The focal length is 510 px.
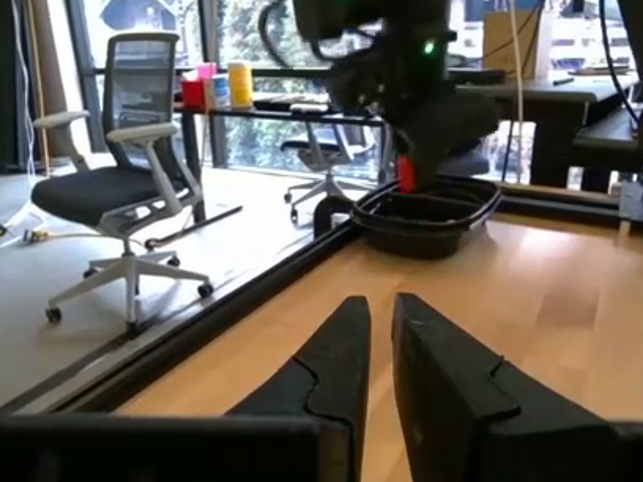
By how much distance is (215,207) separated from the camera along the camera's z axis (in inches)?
126.38

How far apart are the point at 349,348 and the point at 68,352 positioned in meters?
1.99

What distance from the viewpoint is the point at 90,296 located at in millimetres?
2199

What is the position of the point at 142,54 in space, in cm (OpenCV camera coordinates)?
(-68.1, -71.2, 194.2)

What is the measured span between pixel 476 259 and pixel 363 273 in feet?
0.44

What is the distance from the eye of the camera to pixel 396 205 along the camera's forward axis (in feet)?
2.30

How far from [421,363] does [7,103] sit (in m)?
4.26

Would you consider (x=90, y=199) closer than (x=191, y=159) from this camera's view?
Yes

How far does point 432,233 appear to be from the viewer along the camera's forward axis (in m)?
0.56

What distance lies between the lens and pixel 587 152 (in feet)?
3.06

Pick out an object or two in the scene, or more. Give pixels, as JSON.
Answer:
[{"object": "tray", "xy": [434, 210]}]

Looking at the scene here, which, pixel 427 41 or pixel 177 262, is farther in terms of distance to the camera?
pixel 177 262

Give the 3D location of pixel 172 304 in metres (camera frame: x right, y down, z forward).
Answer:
(-0.607, 0.260, 2.109)

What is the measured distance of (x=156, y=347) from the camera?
15.87 inches

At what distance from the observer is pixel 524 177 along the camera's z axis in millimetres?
1076

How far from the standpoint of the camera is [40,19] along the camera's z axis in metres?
3.58

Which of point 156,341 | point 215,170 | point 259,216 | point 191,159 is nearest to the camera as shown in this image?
point 156,341

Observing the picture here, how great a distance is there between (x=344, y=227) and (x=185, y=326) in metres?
0.26
